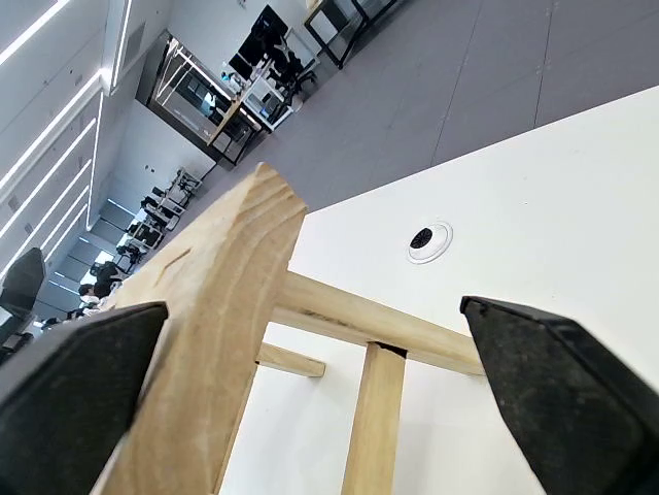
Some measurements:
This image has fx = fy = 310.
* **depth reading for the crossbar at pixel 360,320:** 5.8 in.
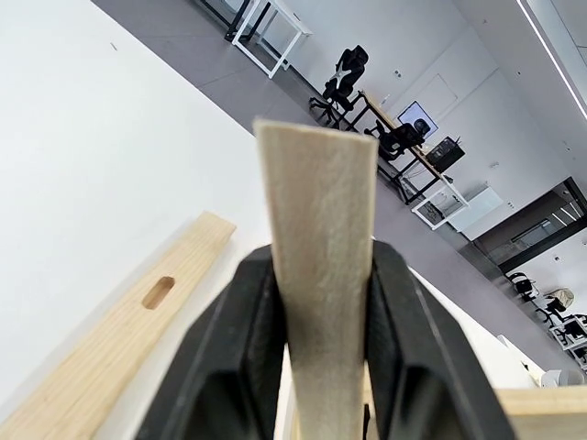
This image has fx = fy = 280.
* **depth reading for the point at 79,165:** 10.0 in.
